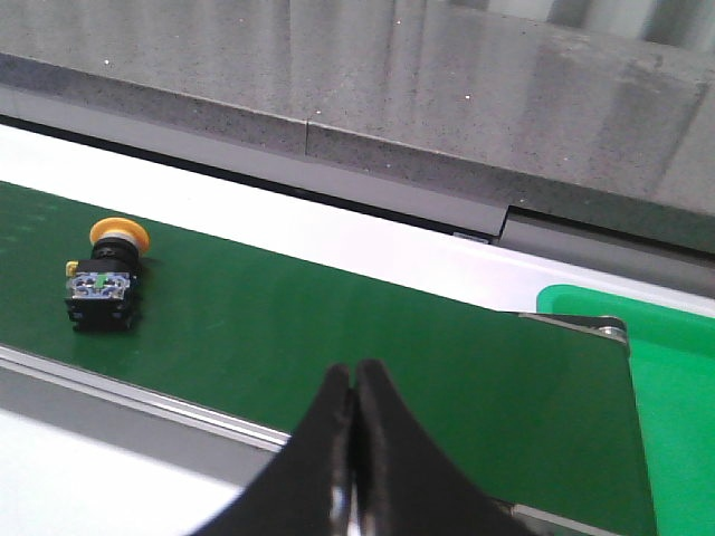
Along the viewing direction, how far away is point x=385, y=95?
1) 24.9 in
2) 13.0 in
3) 6.7 in
Answer:
1
Check if point x=454, y=482 is closer to camera than point x=59, y=91.
1) Yes
2) No
Answer:
1
I want to know how far point x=355, y=142 is from the camera.
1) 49.7 in
2) 14.4 in
3) 32.9 in
4) 21.8 in
Answer:
4
Which of these is closer to the viewer: point x=472, y=237 or point x=558, y=78?
1) point x=472, y=237
2) point x=558, y=78
Answer:
1
i need the depth for point x=612, y=260
1) 53.4 in
2) 34.7 in
3) 22.5 in
4) 82.3 in
Answer:
3
